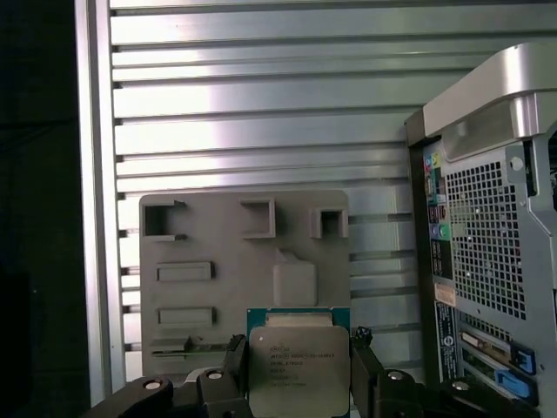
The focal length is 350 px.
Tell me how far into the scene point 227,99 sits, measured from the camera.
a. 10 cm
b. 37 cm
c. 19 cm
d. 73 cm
b
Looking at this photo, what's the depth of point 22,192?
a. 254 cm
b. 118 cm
b
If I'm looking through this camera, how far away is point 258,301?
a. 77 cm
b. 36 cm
b
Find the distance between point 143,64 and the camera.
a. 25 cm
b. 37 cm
b
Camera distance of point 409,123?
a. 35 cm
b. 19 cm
a
